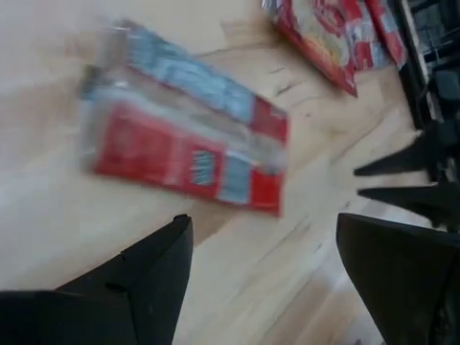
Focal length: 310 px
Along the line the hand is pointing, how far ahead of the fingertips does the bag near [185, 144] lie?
12.0 centimetres
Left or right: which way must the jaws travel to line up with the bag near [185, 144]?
left
